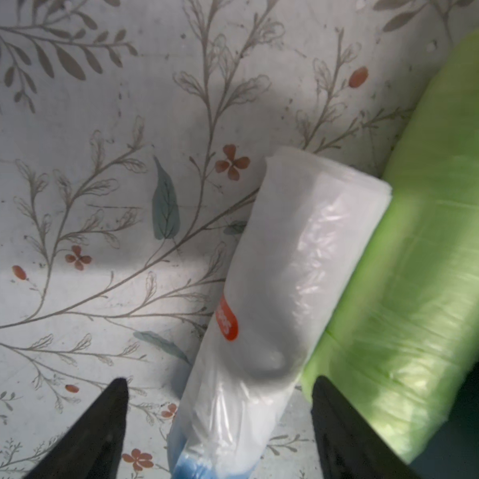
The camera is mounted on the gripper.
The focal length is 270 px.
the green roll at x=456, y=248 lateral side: right
